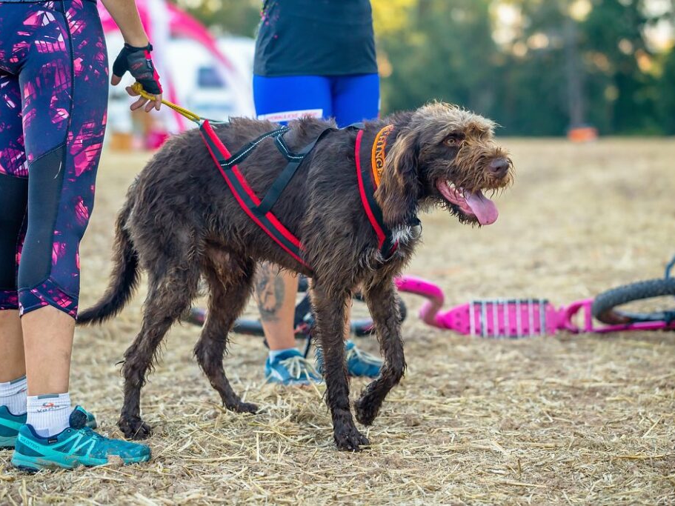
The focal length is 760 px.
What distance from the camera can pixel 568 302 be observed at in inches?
231

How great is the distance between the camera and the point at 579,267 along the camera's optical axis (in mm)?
7110

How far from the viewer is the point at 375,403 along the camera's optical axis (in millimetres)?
3366

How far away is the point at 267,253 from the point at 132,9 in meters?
1.17

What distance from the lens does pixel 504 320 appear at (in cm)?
490

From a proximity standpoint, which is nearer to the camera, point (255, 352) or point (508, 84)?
point (255, 352)

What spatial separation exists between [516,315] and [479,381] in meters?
0.98

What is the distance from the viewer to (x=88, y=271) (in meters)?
7.03

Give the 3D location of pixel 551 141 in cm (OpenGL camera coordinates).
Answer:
(744, 389, -2632)

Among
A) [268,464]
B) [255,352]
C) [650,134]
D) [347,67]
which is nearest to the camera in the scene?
[268,464]

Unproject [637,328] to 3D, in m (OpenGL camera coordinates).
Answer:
(1.94, -0.49, -4.88)

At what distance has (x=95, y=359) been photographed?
4.63 m

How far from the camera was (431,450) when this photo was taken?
309cm

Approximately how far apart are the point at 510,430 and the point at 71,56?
234cm

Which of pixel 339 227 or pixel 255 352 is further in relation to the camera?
pixel 255 352

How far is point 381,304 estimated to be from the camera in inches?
137

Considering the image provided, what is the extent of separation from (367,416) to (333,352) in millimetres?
363

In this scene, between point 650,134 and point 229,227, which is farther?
point 650,134

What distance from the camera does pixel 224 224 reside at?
3443mm

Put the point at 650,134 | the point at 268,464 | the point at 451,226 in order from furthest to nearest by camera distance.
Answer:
the point at 650,134 > the point at 451,226 > the point at 268,464

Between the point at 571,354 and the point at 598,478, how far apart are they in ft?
5.90

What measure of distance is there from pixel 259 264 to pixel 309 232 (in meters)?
0.86

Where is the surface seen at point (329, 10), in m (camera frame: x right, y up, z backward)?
(-0.04, 1.23, -3.89)
